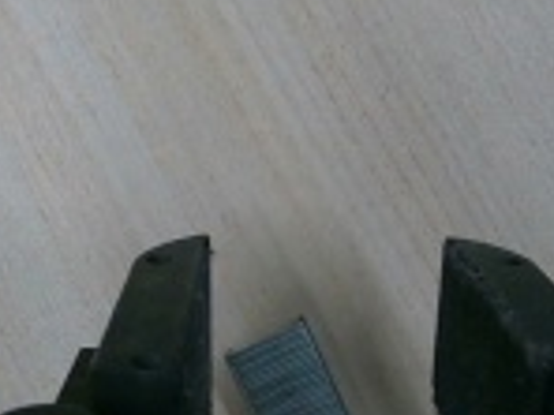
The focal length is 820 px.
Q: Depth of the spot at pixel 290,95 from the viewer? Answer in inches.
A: 4.9 inches
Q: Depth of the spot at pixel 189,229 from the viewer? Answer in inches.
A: 4.9 inches
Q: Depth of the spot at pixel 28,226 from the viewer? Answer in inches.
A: 4.9 inches
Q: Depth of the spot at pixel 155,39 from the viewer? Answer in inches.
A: 5.0 inches
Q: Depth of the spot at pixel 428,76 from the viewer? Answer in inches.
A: 4.9 inches
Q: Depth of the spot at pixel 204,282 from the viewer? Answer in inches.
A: 3.7 inches
